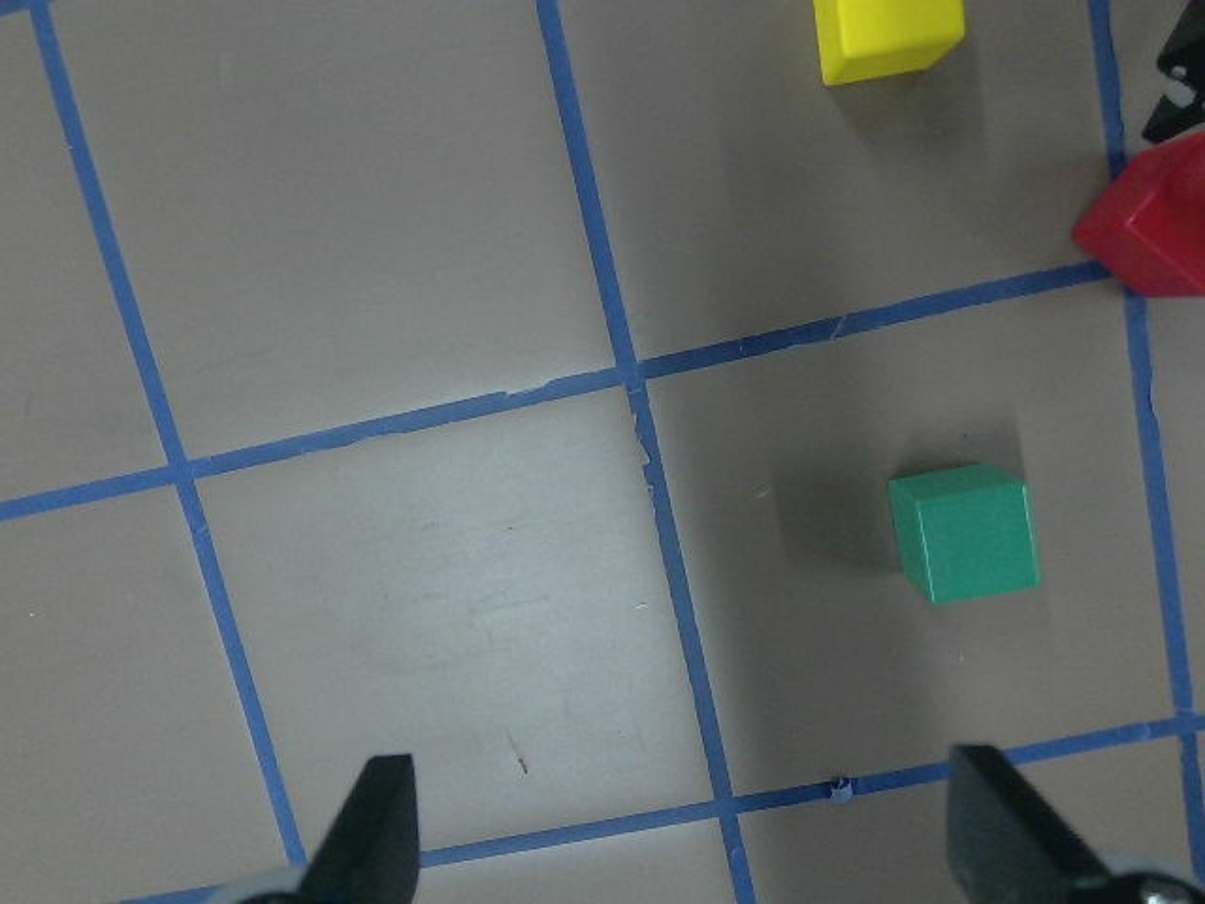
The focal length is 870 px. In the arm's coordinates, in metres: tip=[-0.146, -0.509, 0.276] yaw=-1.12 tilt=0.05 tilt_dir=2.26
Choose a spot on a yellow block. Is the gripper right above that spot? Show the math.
Yellow block: at (872, 38)
Going straight down, the gripper lands at: (664, 498)
Offset right in the picture ~ 0.087 m
Offset up in the picture ~ 0.198 m
Picture right, in the arm's axes = (cos(yaw), sin(yaw)) = (cos(-1.12), sin(-1.12)) = (0.436, -0.900)
Picture up, in the arm's axes = (-sin(yaw), cos(yaw)) = (0.900, 0.436)
Move = offset right * picture right + offset up * picture up = 0.087 * (0.436, -0.900) + 0.198 * (0.900, 0.436) = (0.216, 0.008) m
Goal = tip + move = (-0.146, -0.509) + (0.216, 0.008) = (0.070, -0.501) m
Distance to move = sqrt(0.216**2 + 0.008**2) = 0.216 m
Lined up (within 0.02 m)? 0.216 >= 0.02, so no
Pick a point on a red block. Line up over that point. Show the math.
Red block: at (1143, 230)
Going straight down, the gripper lands at: (664, 498)
Offset right in the picture ~ 0.200 m
Offset up in the picture ~ 0.120 m
Picture right, in the arm's axes = (cos(yaw), sin(yaw)) = (cos(-1.12), sin(-1.12)) = (0.436, -0.900)
Picture up, in the arm's axes = (-sin(yaw), cos(yaw)) = (0.900, 0.436)
Move = offset right * picture right + offset up * picture up = 0.200 * (0.436, -0.900) + 0.120 * (0.900, 0.436) = (0.195, -0.128) m
Goal = tip + move = (-0.146, -0.509) + (0.195, -0.128) = (0.049, -0.637) m
Distance to move = sqrt(0.195**2 + (-0.128)**2) = 0.233 m
Lined up before the move (within 0.02 m)? 0.233 >= 0.02, so no
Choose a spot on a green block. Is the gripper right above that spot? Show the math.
Green block: at (964, 522)
Going straight down, the gripper lands at: (664, 498)
Offset right in the picture ~ 0.132 m
Offset up in the picture ~ -0.004 m
Picture right, in the arm's axes = (cos(yaw), sin(yaw)) = (cos(-1.12), sin(-1.12)) = (0.436, -0.900)
Picture up, in the arm's axes = (-sin(yaw), cos(yaw)) = (0.900, 0.436)
Move = offset right * picture right + offset up * picture up = 0.132 * (0.436, -0.900) + (-0.004) * (0.900, 0.436) = (0.054, -0.121) m
Goal = tip + move = (-0.146, -0.509) + (0.054, -0.121) = (-0.092, -0.630) m
Distance to move = sqrt(0.054**2 + (-0.121)**2) = 0.133 m
Lined up (within 0.02 m)? 0.133 >= 0.02, so no
